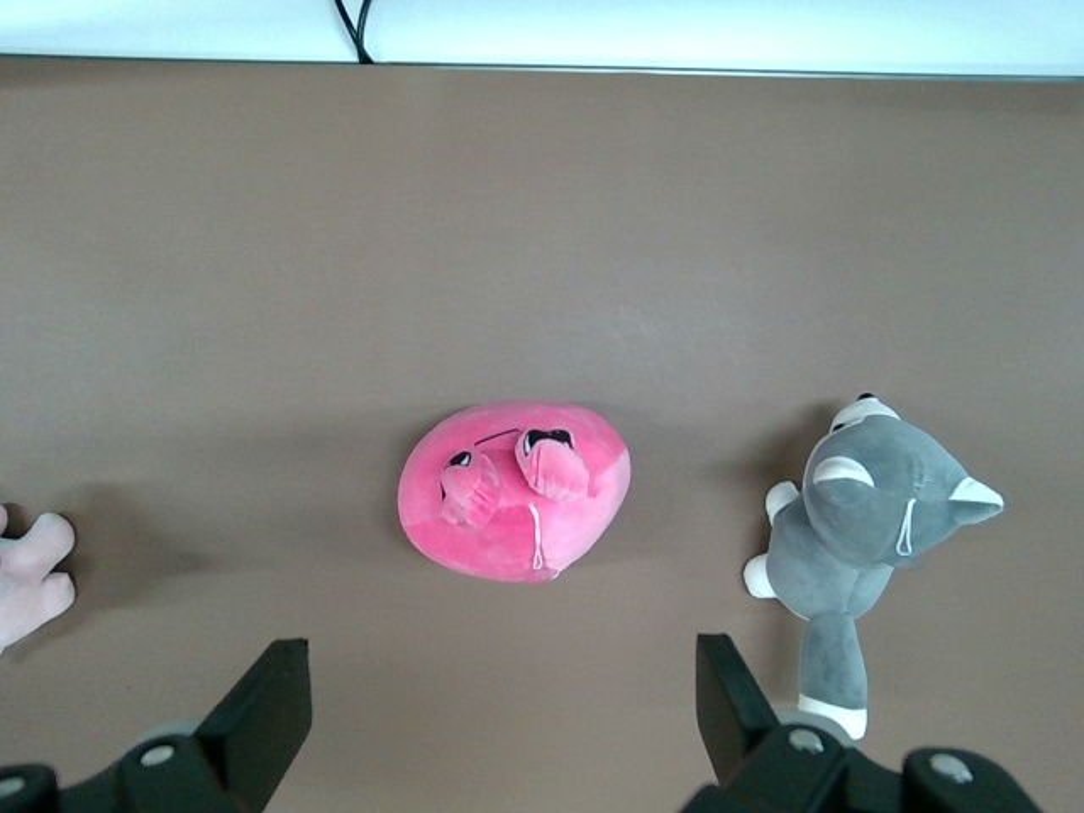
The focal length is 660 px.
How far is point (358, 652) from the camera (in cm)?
62.1
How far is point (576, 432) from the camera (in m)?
0.491
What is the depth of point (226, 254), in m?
0.598
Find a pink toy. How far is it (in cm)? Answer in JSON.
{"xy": [514, 486], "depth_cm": 45.6}
